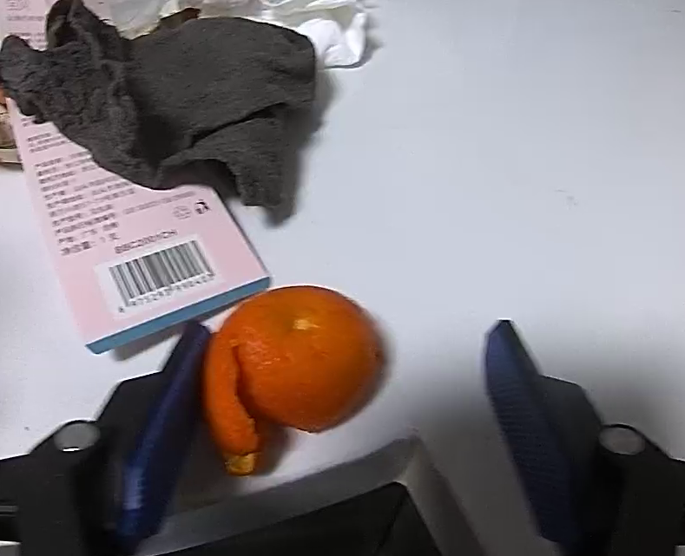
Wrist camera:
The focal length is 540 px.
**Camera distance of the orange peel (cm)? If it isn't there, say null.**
10.8

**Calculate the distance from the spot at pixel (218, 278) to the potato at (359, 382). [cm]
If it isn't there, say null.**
null

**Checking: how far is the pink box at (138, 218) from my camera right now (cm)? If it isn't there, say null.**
14.6

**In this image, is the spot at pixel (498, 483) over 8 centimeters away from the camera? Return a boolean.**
true

